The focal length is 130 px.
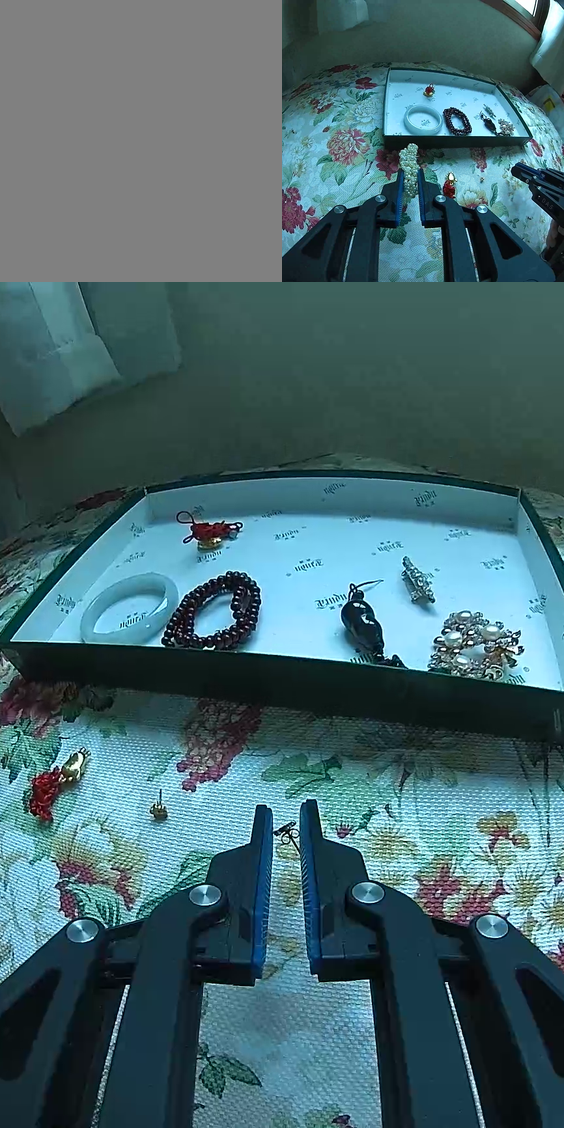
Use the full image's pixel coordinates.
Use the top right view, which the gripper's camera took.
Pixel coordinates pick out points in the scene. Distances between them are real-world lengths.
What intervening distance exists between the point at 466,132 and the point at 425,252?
20.2 centimetres

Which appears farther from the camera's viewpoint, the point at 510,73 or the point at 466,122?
the point at 510,73

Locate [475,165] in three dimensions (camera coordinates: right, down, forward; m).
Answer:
(0.088, 0.041, 0.210)

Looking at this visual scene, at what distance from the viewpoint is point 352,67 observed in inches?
14.68

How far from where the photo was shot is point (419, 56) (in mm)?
460

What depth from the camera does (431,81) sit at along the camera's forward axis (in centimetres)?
32.7

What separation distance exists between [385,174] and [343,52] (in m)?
0.495

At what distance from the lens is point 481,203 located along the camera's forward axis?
17.3 centimetres

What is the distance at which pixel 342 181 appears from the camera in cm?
15.4

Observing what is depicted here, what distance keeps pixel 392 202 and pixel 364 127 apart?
6.72 inches

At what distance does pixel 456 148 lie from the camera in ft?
0.731

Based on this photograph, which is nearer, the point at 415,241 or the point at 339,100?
the point at 415,241

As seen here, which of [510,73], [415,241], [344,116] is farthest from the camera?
[510,73]

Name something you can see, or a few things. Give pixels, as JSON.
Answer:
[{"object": "pearl bracelet", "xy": [410, 167]}]

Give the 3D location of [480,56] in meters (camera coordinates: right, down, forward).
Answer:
(0.277, -0.389, 0.490)

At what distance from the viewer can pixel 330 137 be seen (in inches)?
7.33

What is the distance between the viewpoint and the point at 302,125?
186mm

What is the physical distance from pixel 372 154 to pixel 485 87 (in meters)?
0.375
